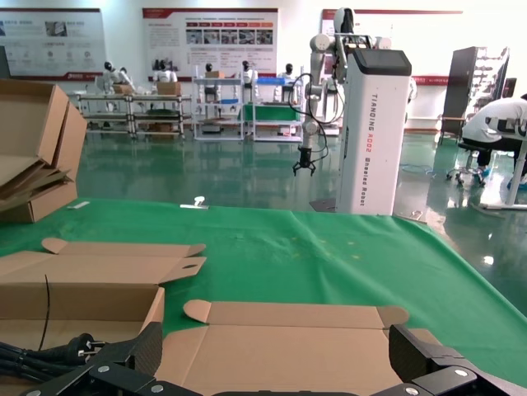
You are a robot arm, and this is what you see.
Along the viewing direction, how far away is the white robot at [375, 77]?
Depth: 1506 mm.

